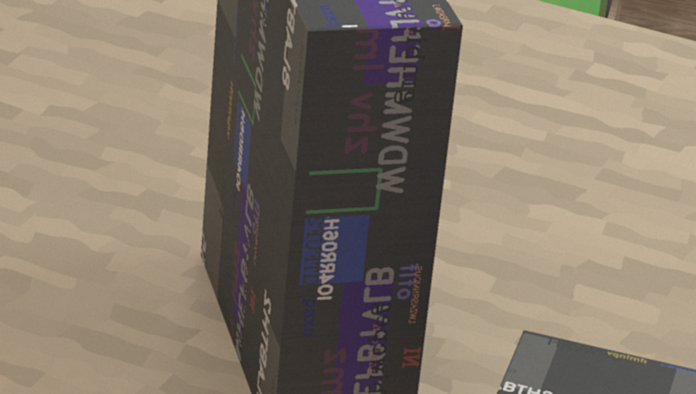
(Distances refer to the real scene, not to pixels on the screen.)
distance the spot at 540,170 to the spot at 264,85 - 29.2 centimeters.
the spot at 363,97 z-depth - 95.2 centimeters.
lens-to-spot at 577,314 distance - 114.6 centimeters.
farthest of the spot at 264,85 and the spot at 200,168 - The spot at 200,168.
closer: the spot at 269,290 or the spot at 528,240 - The spot at 269,290.
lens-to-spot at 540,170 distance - 126.4 centimeters.
